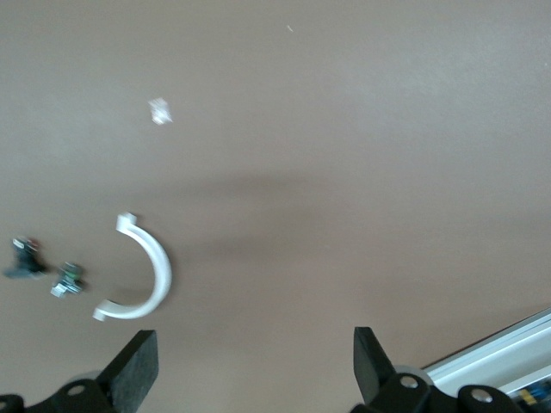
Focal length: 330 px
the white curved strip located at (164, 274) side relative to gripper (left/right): left
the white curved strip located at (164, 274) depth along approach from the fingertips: 14 inches
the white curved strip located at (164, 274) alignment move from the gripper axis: 7 inches to the left; 3 inches down
